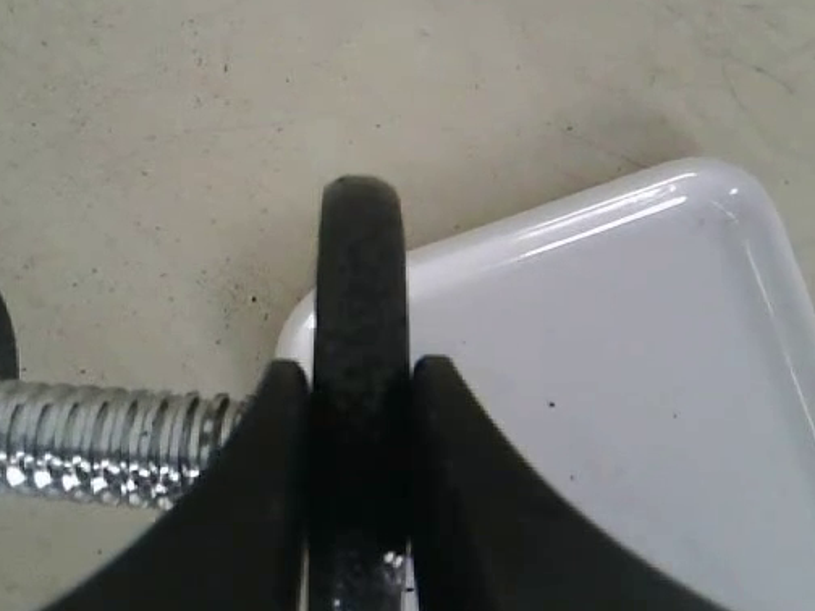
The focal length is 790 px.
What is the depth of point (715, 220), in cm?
30.8
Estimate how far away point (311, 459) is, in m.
0.101
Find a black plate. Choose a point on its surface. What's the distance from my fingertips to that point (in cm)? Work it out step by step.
Where the fingertips would meet: at (355, 415), depth ~ 12.0 cm
Black plate: at (359, 254), depth ~ 10.7 cm
Forward = object depth - fingertip depth = 10.7 - 12.0 = -1.3 cm
Right of the fingertips ~ 0.1 cm
Down from the fingertips ~ -2.5 cm
Total distance = sqrt(forward**2 + right**2 + down**2) = sqrt((-1.3)**2 + 0.1**2 + (-2.5)**2) = 2.8 cm
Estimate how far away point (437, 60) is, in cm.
30.3
